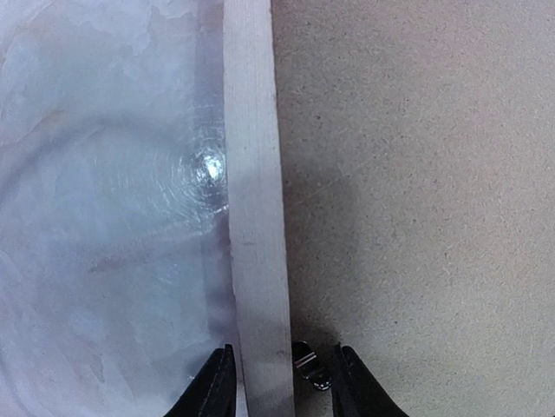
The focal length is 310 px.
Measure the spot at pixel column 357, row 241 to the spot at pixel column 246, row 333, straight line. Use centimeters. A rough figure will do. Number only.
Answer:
5
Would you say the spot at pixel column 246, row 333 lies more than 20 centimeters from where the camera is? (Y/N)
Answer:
N
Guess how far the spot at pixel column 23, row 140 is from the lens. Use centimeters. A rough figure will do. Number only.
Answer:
9
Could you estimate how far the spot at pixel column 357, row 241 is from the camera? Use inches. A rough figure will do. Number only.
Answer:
4
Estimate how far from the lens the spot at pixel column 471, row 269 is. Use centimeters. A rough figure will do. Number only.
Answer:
10
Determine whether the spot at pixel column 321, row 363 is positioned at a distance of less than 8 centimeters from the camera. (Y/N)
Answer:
N
